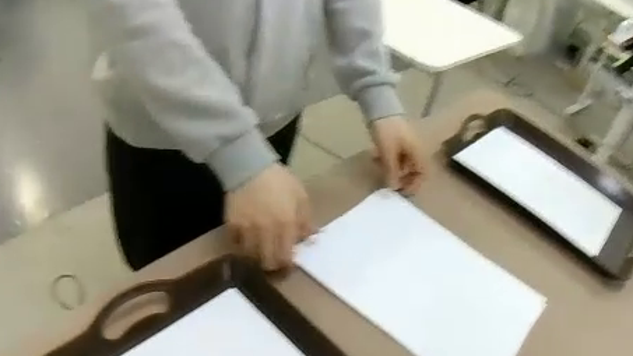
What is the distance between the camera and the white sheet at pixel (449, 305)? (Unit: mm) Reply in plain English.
From the lens, the white sheet at pixel (449, 305) is about 633 mm away.
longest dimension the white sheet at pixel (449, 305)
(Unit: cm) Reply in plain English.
Measured end to end, the white sheet at pixel (449, 305) is approximately 30.1 cm.
